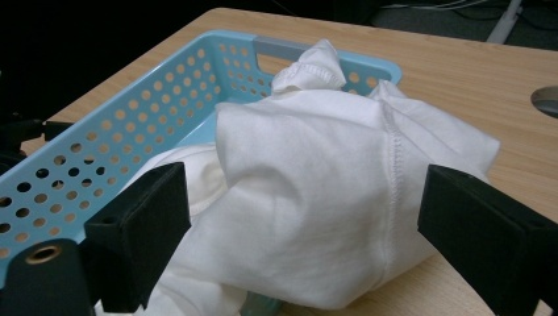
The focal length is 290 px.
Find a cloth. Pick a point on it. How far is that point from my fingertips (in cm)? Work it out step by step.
Where the fingertips would meet: at (301, 174), depth ≈ 11.2 cm
Cloth: at (303, 236), depth ≈ 10.6 cm
Ahead = object depth − fingertip depth = 10.6 − 11.2 = -0.6 cm
Right of the fingertips ≈ 0.0 cm
Down from the fingertips ≈ 2.3 cm
Distance = √(ahead² + right² + down²) = √((-0.6)² + 0.0² + 2.3²) = 2.4 cm
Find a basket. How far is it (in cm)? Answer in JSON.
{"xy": [155, 117], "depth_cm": 28.3}
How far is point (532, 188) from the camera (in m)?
0.215
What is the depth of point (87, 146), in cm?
24.2
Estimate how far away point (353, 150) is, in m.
0.119
